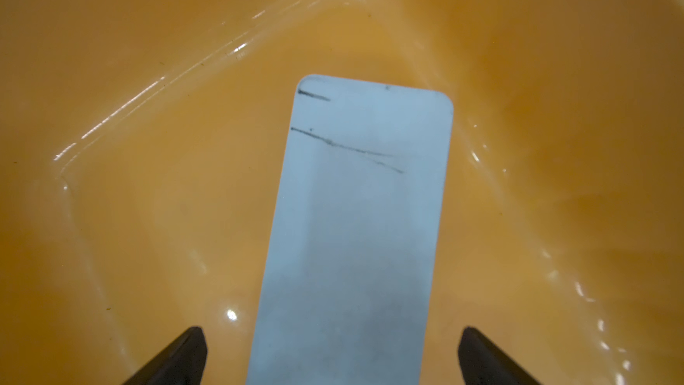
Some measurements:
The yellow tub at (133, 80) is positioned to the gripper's left.
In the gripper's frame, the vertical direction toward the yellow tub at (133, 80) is up.
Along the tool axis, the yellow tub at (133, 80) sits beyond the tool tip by 7 centimeters.
